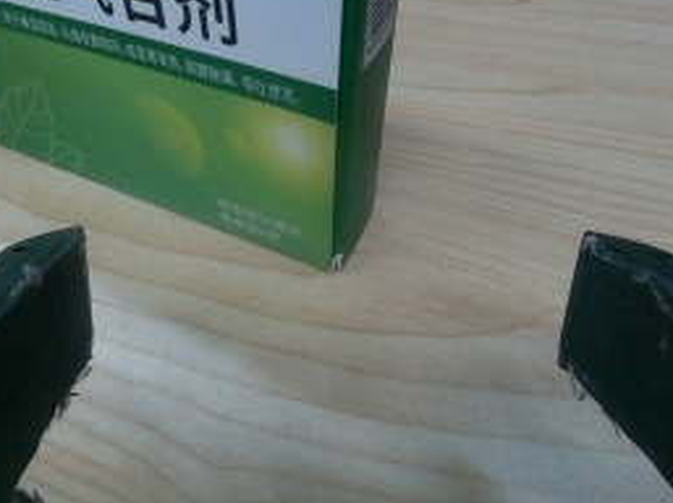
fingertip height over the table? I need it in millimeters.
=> about 34 millimeters
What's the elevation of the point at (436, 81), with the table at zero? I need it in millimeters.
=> about 0 millimeters
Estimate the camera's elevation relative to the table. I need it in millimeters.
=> about 123 millimeters
